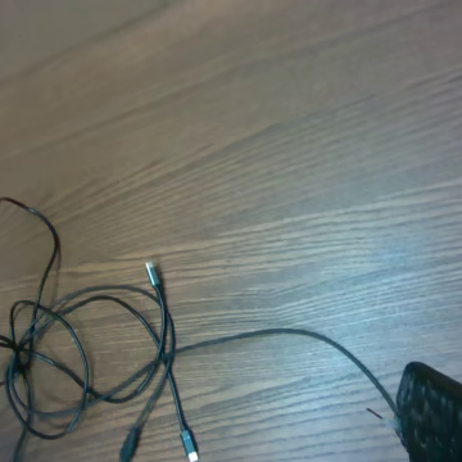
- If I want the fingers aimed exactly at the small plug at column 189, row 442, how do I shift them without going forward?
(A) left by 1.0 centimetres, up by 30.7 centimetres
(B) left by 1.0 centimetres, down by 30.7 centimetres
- (B) left by 1.0 centimetres, down by 30.7 centimetres
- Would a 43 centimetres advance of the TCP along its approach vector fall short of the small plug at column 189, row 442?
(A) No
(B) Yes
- (A) No
